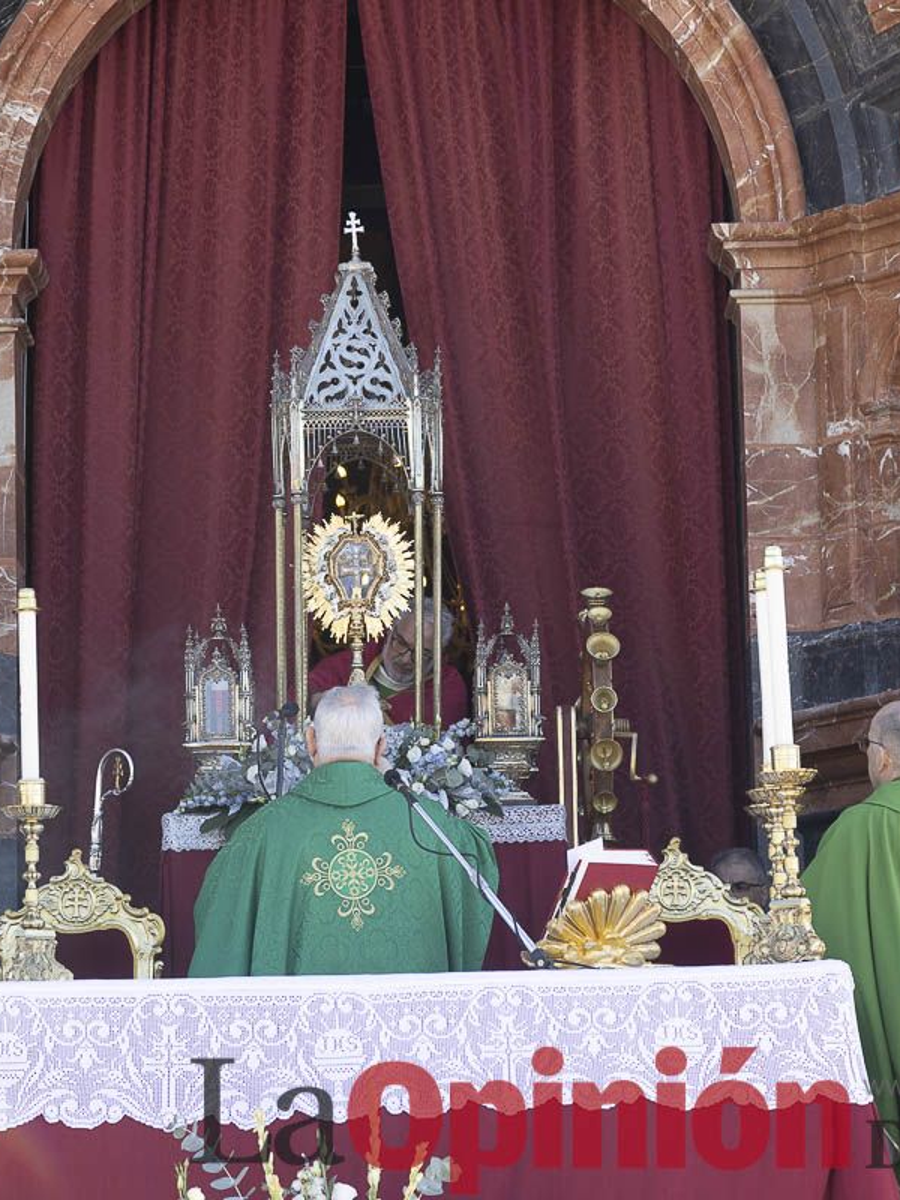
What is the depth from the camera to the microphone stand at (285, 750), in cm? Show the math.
Opposite edges: (287, 704), (284, 794)
Real size across the view ~ 29.4 cm
Size in pixels = sqrt((287 - 284)**2 + (794 - 704)**2) = 90 px
Focal length ~ 2810 px
Distance from the camera = focal length * real size / size in pixels = 2810 * 29.4 / 90 = 917.9 cm
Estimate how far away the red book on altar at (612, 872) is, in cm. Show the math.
Opposite edges: (560, 892), (658, 865)
Real size across the view ~ 25.4 cm
Size in pixels = sqrt((658 - 560)**2 + (892 - 865)**2) = 102 px
Distance from the camera = focal length * real size / size in pixels = 2810 * 25.4 / 102 = 699.7 cm
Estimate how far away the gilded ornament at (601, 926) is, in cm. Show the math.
Opposite edges: (547, 926), (665, 926)
Real size across the view ~ 27.5 cm
Size in pixels = 665 - 547 = 118 px
Distance from the camera = focal length * real size / size in pixels = 2810 * 27.5 / 118 = 654.9 cm
